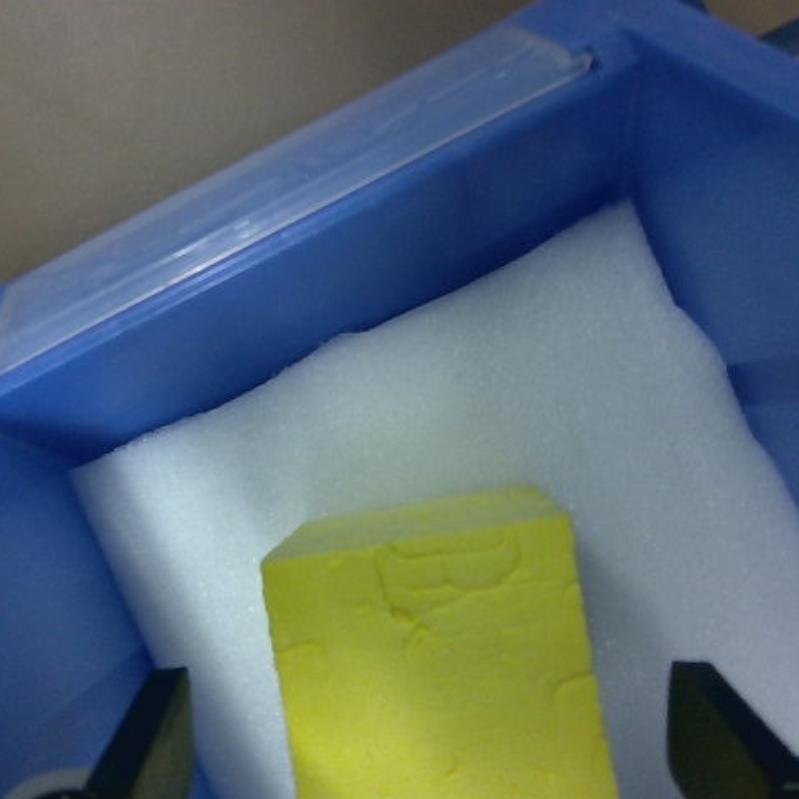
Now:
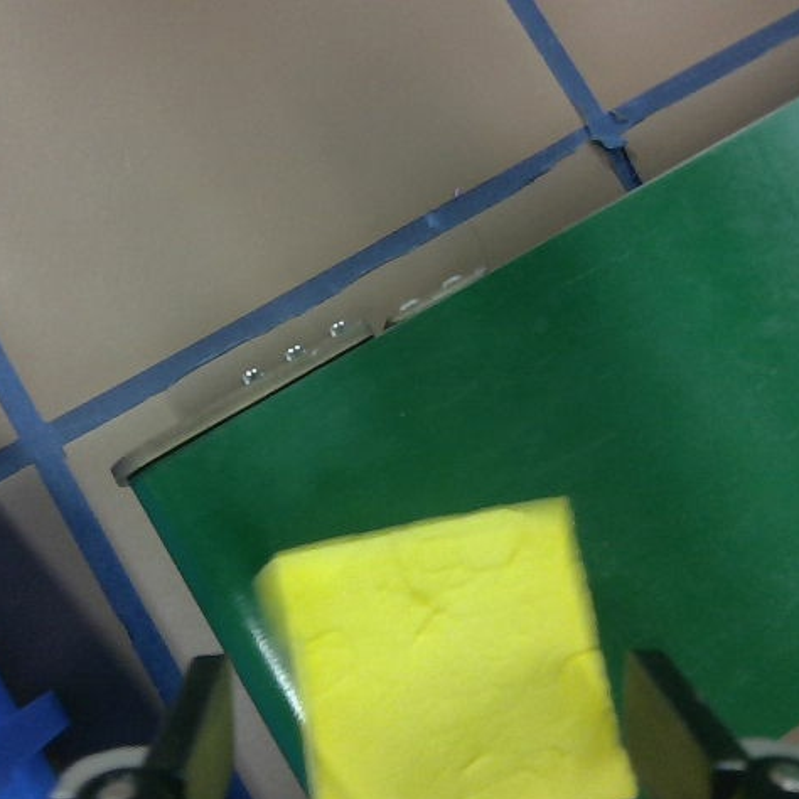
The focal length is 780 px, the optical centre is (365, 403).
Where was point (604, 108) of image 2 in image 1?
out of view
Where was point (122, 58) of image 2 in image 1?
out of view
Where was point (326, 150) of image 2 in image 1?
out of view
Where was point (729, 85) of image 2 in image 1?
out of view
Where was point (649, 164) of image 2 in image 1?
out of view
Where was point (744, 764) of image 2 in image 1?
on the gripper
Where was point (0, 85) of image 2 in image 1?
out of view
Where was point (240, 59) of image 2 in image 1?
out of view
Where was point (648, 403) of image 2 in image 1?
out of view
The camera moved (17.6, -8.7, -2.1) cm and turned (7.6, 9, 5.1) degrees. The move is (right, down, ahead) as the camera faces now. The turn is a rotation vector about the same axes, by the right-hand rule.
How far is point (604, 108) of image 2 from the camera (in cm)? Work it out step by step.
Same point in image 1: out of view, so can't triangulate
Depth ≈ 31.1 cm
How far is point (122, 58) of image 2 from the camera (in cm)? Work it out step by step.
Same point in image 1: out of view, so can't triangulate
Depth ≈ 30.2 cm
